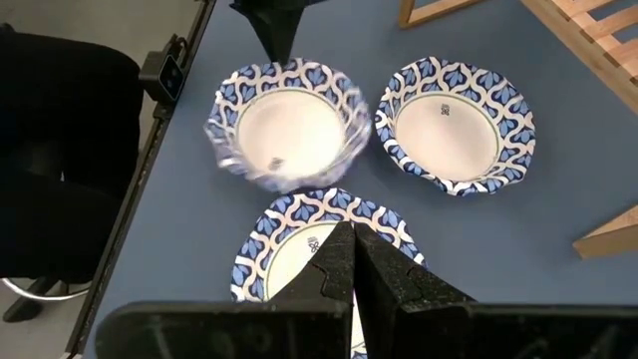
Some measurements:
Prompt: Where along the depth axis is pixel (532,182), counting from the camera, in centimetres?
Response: ~38.1 cm

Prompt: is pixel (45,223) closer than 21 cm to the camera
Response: No

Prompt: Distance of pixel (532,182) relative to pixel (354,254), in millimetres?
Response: ~384 mm

